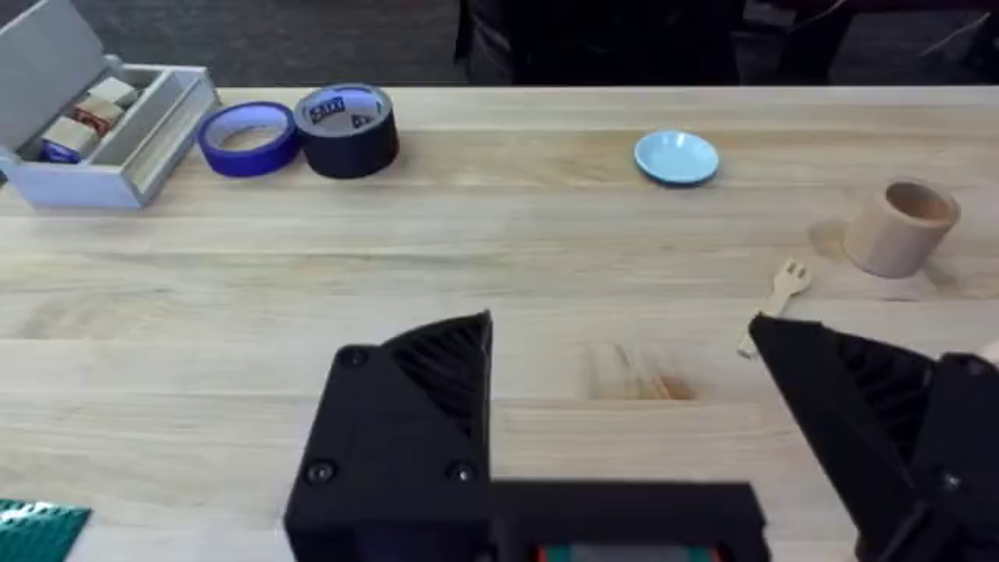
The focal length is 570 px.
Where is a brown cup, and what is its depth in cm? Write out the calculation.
Position in the image: (907, 219)
Edge pixels: (868, 203), (930, 252)
Apparent size = sqrt((930 - 868)^2 + (252 - 203)^2) = 79 px
True size: about 5.7 cm
Distance = focal length * true size / apparent size = 570 * 5.7 / 79 = 41.1 cm
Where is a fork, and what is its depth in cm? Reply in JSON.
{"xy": [792, 280], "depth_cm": 45.7}
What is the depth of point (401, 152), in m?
0.58
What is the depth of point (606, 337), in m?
0.43
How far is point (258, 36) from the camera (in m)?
2.70
